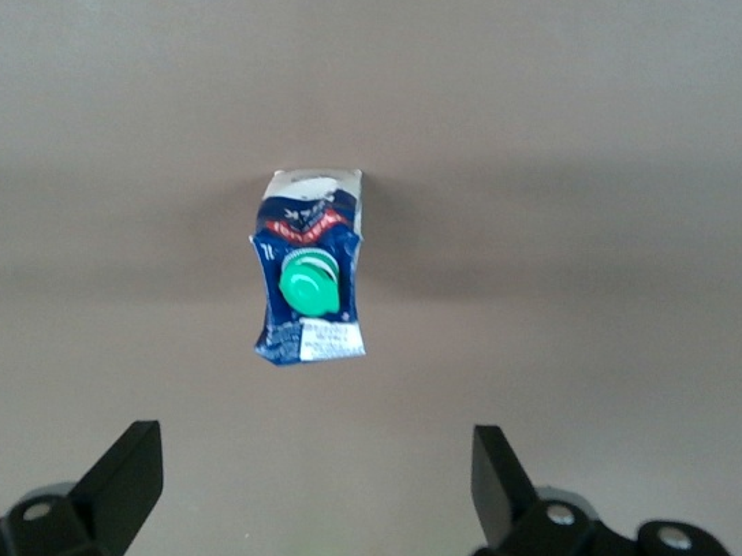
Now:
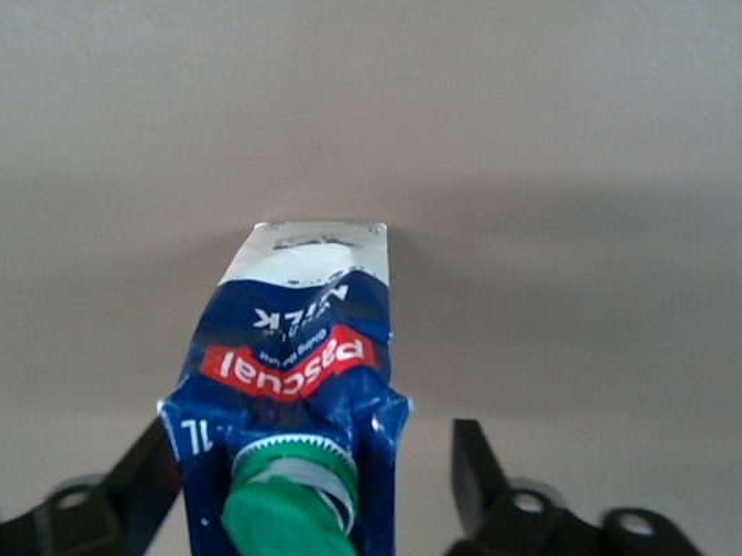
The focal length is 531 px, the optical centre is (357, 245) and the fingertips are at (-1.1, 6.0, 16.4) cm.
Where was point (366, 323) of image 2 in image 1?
[343, 210]
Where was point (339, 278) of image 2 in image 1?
[329, 193]
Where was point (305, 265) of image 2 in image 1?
[310, 189]
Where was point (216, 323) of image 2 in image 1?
[268, 211]
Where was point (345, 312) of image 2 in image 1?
[332, 206]
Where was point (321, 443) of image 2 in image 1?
[321, 252]
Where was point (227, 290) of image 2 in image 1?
[268, 201]
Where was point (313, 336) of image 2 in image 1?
[316, 217]
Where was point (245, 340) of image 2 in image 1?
[282, 220]
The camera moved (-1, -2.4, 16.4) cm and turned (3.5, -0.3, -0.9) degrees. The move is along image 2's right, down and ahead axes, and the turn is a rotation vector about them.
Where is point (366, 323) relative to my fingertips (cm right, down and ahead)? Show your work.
Match in image 1: (343, 210)
Lens distortion: small
Without the rotation = (343, 210) rotated by (-3.5, 0.3, 0.9) degrees = (346, 242)
Disparity in y = 242 - 323 = -81 px
Pixels from centre = 242 - 245 = -3 px
Depth = (focal length * move down - pixels from centre * move ahead) / disparity = (531 * (-2.4) - (-3) * 16.4) / (-81) = (-1274.4 - (-49.2)) / (-81) = -1225.2 / (-81) = 15.1 cm
Right of the camera = (x - centre x) * depth / focal length = (366 - 357) * 15.1 / 531 = 0.3 cm
Down from the camera = (y - centre y) * depth / focal length = (323 - 245) * 15.1 / 531 = 2.2 cm
Offset = (right, down, depth) - fingertips = (0.3, 2.2, 15.1) - (-1.1, 6.0, 16.4) = (1.4, -3.8, -1.3) cm
Is that point where the fingertips would close? no
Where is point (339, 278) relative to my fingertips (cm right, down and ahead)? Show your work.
Match in image 1: (329, 193)
Lens distortion: small
Without the rotation = (329, 193) rotated by (-3.5, 0.3, 0.9) degrees = (332, 225)
Disparity in y = 225 - 278 = -53 px
Pixels from centre = 225 - 245 = -20 px
Depth = (focal length * move down - pixels from centre * move ahead) / disparity = (531 * (-2.4) - (-20) * 16.4) / (-53) = (-1274.4 - (-328)) / (-53) = -946.4 / (-53) = 17.9 cm
Right of the camera = (x - centre x) * depth / focal length = (339 - 357) * 17.9 / 531 = -0.6 cm
Down from the camera = (y - centre y) * depth / focal length = (278 - 245) * 17.9 / 531 = 1.1 cm
Offset = (right, down, depth) - fingertips = (-0.6, 1.1, 17.9) - (-1.1, 6.0, 16.4) = (0.5, -4.9, 1.5) cm
Is that point where the fingertips would close? no
